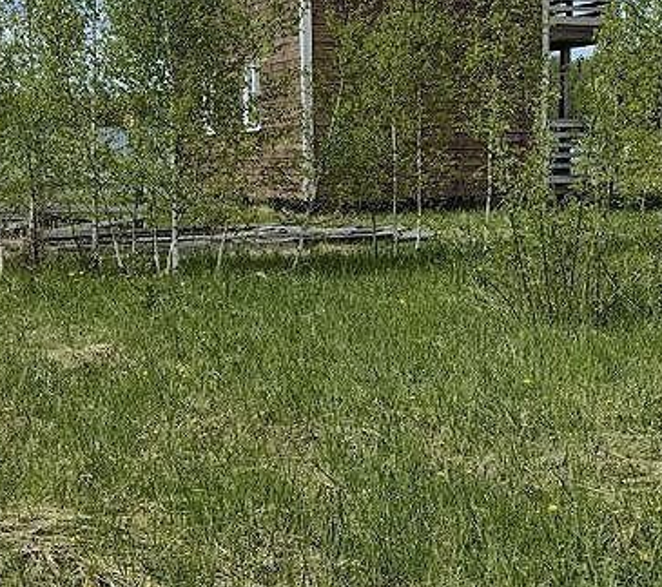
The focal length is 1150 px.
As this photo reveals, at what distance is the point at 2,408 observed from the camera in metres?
6.92

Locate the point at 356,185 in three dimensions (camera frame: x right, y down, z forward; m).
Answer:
(0.36, -1.50, 16.01)

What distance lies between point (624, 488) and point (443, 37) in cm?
1298

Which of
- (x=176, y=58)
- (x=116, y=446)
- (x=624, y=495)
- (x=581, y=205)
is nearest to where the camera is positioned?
(x=624, y=495)

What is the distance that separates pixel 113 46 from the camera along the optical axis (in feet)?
43.0

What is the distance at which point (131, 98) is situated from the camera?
43.0 ft

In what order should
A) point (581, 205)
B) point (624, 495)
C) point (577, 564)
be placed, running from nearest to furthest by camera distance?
point (577, 564) → point (624, 495) → point (581, 205)

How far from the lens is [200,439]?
6.13 metres

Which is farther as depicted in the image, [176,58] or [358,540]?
[176,58]

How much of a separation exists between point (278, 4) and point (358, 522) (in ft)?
31.6

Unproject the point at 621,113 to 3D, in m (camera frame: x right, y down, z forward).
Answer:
(2.79, -1.73, 10.91)

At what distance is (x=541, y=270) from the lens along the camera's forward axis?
30.9 ft

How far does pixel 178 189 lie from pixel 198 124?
2.53 feet

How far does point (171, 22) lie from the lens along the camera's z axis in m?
13.0

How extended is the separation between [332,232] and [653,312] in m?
8.03

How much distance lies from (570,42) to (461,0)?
9.63ft

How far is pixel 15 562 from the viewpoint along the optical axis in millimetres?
4479

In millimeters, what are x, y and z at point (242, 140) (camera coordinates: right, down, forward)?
(-1029, -1786, 13474)

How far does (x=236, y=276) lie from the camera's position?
13130mm

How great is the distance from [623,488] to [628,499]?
18cm

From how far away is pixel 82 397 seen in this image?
23.4 feet

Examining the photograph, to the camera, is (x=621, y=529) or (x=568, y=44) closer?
(x=621, y=529)

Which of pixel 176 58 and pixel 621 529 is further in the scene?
pixel 176 58
